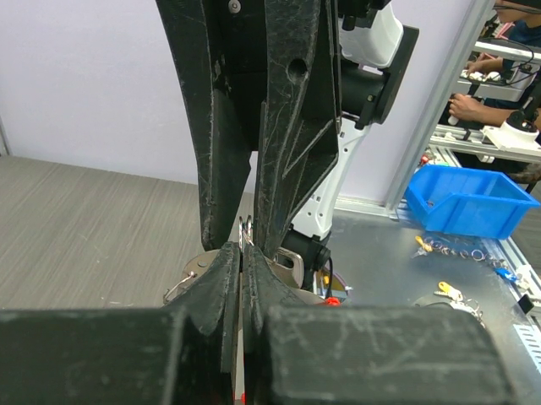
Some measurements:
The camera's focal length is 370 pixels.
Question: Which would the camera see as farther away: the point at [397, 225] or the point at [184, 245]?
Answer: The point at [397, 225] is farther.

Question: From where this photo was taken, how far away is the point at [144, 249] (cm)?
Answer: The point at [144, 249] sits about 71.6 cm away.

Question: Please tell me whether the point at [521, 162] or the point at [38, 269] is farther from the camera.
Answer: My answer is the point at [521, 162].

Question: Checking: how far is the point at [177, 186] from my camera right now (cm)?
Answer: Depth: 90.0 cm.

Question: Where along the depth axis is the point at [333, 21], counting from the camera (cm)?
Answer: I'd say 15.9 cm.

